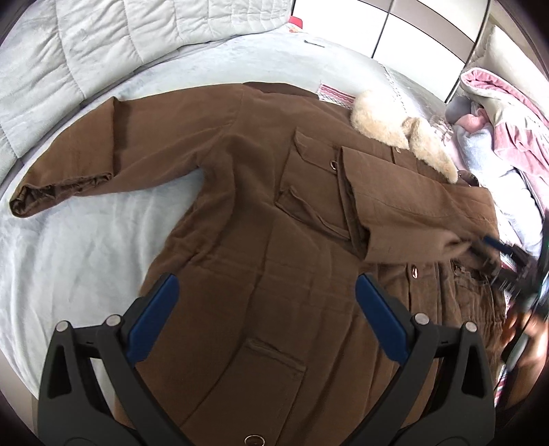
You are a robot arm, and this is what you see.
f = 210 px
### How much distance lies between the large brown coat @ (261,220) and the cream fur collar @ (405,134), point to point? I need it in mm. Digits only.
366

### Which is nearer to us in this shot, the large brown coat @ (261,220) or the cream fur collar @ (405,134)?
large brown coat

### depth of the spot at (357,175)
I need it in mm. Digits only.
248

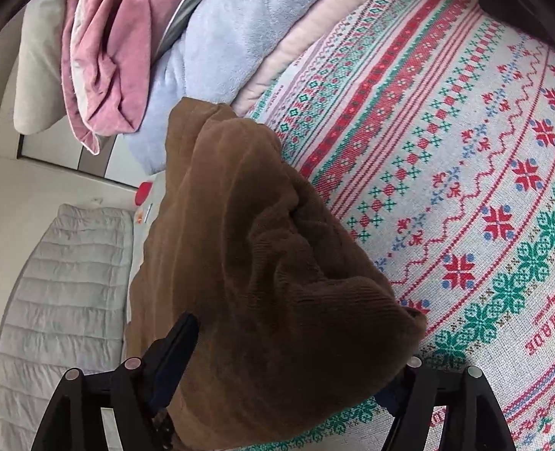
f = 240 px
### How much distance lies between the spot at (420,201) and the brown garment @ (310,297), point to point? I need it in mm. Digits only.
75

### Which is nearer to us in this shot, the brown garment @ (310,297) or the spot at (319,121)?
brown garment @ (310,297)

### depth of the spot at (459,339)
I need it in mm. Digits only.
67

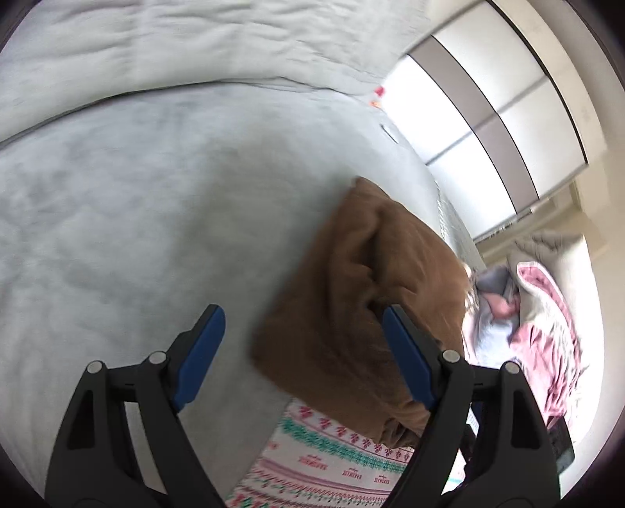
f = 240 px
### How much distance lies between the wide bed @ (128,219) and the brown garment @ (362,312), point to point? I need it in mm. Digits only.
201

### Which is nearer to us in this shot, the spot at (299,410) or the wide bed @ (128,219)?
wide bed @ (128,219)

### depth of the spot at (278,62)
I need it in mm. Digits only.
300

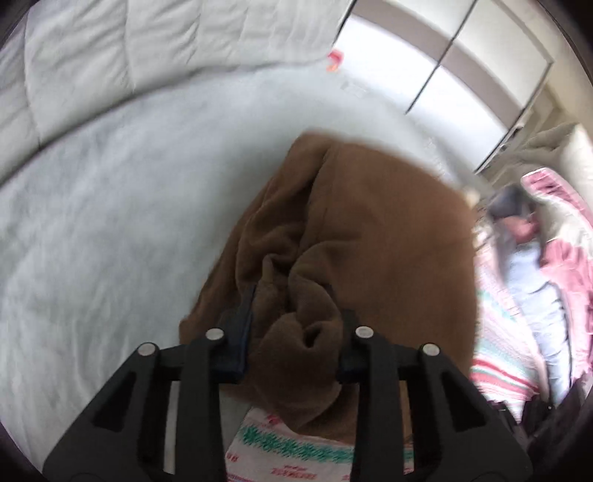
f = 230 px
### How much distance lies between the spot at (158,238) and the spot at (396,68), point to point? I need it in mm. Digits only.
1998

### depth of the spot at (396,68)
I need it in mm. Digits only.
1306

